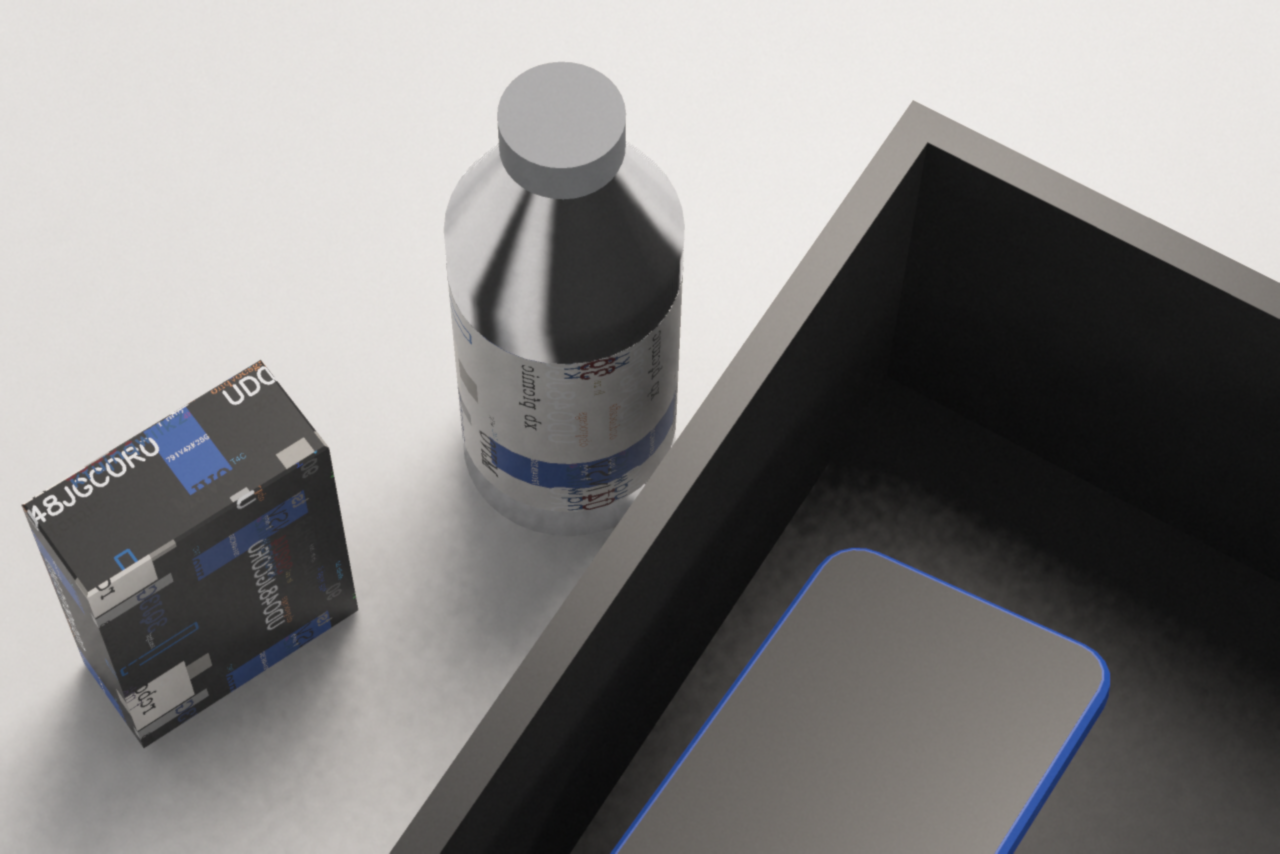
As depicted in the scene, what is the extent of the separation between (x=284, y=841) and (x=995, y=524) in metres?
0.21

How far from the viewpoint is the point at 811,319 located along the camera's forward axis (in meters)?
0.69

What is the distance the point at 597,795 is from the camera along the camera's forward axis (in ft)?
2.40

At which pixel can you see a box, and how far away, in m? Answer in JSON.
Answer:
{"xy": [198, 551], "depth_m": 0.688}

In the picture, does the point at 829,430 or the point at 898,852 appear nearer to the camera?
the point at 898,852

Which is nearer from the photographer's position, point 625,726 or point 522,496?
point 625,726

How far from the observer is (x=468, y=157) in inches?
33.26

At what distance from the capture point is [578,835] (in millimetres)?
736

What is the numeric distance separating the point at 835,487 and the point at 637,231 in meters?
0.14

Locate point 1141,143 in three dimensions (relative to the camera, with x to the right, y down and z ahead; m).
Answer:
(0.150, -0.085, 0.850)

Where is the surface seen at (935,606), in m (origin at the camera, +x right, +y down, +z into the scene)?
(0.071, 0.043, 0.681)

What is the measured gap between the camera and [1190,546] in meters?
0.78

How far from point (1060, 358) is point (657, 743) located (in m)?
0.15

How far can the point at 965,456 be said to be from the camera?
79.5 centimetres

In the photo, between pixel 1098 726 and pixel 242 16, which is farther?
pixel 242 16

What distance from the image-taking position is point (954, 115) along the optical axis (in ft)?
2.80

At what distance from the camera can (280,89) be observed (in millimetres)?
856

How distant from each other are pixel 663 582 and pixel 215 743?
14.7 centimetres
